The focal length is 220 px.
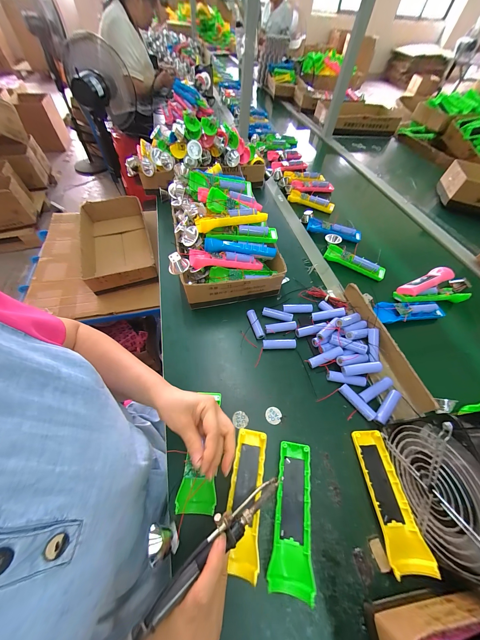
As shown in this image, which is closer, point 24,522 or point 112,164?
point 24,522

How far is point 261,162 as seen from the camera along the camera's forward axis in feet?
2.41

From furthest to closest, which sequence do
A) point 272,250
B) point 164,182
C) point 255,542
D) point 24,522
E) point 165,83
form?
point 165,83 > point 164,182 > point 272,250 > point 255,542 > point 24,522

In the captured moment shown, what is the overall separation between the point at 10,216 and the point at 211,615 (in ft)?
7.35

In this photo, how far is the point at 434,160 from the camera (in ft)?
3.38

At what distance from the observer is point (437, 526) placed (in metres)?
0.25

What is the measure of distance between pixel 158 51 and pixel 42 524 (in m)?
2.69

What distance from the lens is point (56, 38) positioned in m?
1.55

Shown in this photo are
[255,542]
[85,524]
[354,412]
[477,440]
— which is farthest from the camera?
[354,412]

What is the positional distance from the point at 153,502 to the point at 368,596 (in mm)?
292

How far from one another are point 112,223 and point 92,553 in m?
1.01

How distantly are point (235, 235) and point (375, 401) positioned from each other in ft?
1.39

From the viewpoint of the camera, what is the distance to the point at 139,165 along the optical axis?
652 millimetres

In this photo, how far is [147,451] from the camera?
10.51 inches

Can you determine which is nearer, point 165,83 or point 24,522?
point 24,522

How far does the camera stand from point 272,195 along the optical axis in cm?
78.2

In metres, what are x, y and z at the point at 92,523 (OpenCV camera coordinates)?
(-0.125, 0.173, 0.183)

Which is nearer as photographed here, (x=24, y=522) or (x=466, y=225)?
(x=24, y=522)

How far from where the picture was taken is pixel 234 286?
437 millimetres

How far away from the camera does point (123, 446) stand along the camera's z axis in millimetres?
226

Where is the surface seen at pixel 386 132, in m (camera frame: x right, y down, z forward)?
(0.771, -0.985, 1.135)

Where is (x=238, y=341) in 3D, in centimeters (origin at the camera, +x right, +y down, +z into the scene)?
(-0.3, 4.5, 44.4)
